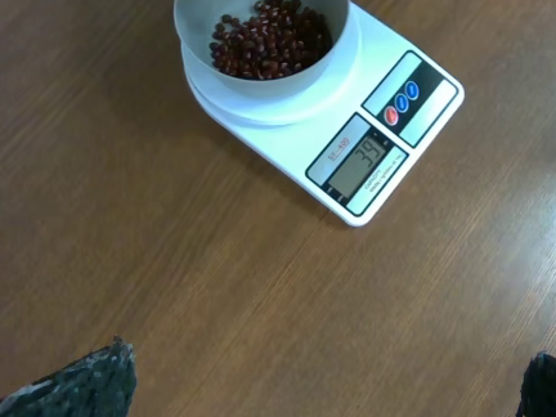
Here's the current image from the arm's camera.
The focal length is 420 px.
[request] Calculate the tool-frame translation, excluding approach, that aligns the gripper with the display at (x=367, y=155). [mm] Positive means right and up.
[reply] +25, -24
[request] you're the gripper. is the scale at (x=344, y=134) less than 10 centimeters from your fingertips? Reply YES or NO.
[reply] NO
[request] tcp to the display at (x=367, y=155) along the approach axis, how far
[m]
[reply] 0.253
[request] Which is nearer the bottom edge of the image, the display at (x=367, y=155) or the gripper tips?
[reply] the gripper tips
